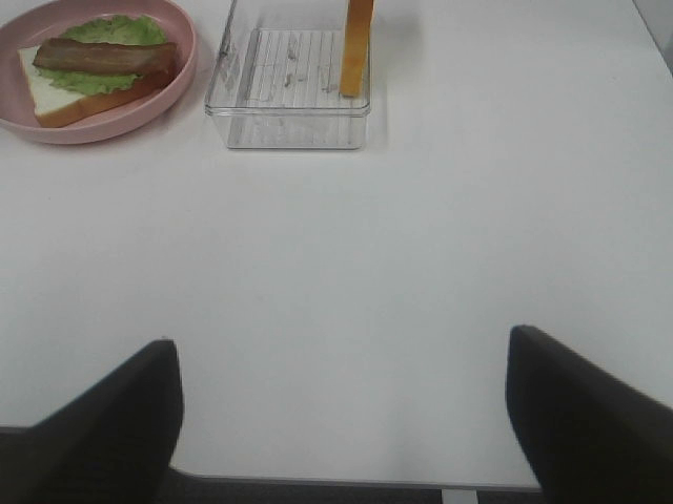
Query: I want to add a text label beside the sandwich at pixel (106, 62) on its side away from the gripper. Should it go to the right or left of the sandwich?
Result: left
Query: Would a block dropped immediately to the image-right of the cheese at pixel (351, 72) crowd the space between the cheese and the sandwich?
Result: no
